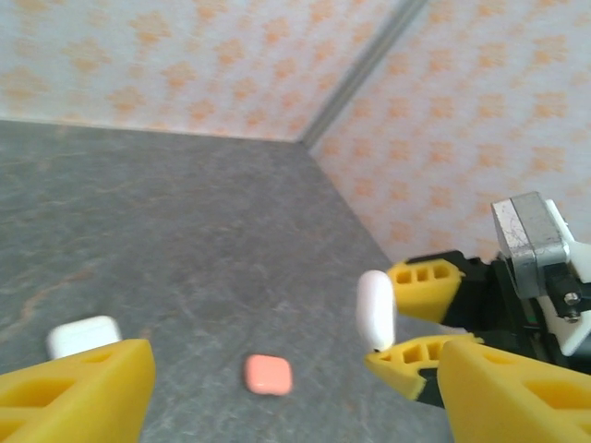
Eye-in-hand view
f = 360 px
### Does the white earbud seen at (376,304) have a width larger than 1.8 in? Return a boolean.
False

